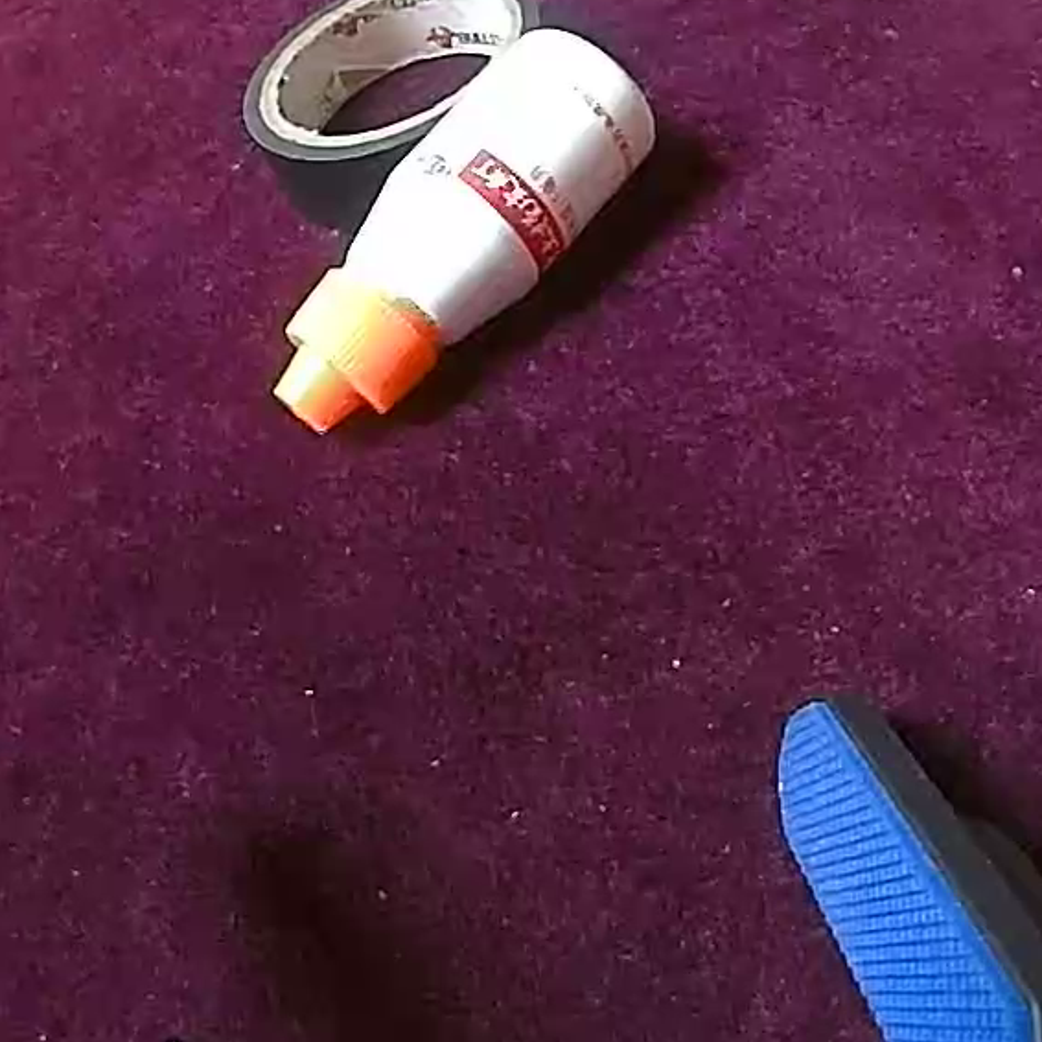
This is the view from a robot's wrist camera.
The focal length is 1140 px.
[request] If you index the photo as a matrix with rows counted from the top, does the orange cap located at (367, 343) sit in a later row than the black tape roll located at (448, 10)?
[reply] yes
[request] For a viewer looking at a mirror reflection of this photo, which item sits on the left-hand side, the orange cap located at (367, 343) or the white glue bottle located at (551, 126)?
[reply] the white glue bottle
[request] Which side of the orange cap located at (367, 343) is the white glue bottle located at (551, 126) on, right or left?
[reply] right
